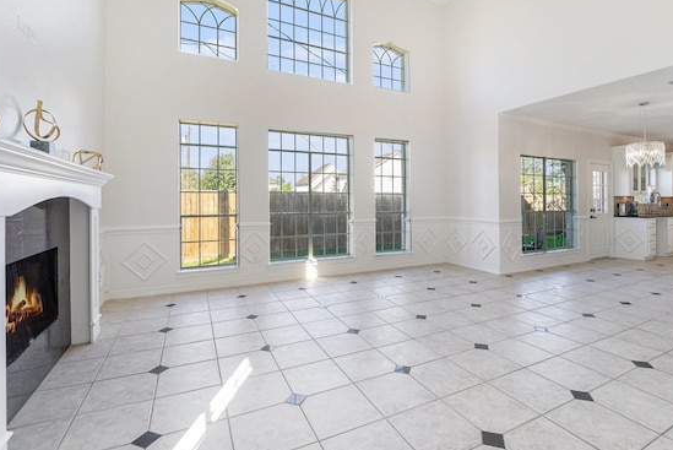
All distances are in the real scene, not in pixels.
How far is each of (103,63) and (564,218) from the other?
873 centimetres

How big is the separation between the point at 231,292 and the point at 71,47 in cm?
346

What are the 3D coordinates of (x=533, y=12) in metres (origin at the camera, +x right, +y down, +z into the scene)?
(3.26, -3.50, 5.10)

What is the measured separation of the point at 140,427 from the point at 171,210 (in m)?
3.54

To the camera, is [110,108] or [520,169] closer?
[110,108]

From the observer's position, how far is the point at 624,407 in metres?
2.11

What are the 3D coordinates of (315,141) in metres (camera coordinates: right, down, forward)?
(-0.37, -1.56, 6.11)

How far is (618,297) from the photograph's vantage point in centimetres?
446

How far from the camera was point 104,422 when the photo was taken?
7.29 feet

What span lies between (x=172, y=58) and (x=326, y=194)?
322 centimetres

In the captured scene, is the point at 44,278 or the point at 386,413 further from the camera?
the point at 44,278

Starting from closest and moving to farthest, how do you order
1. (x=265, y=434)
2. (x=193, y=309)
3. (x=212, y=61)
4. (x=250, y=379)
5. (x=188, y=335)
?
1. (x=265, y=434)
2. (x=250, y=379)
3. (x=188, y=335)
4. (x=193, y=309)
5. (x=212, y=61)

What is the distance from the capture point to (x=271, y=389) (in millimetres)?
2511

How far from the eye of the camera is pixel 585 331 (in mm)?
3334

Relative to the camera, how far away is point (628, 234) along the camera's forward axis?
290 inches

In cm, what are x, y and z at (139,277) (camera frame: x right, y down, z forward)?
(-282, 75, 501)

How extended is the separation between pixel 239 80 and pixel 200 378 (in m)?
4.45

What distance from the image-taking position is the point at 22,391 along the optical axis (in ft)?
7.94

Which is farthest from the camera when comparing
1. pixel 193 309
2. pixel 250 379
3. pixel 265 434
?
pixel 193 309

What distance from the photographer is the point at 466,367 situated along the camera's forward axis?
2710 mm

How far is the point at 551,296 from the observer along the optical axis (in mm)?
4601

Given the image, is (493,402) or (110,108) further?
(110,108)

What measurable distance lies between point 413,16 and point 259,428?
24.8 ft
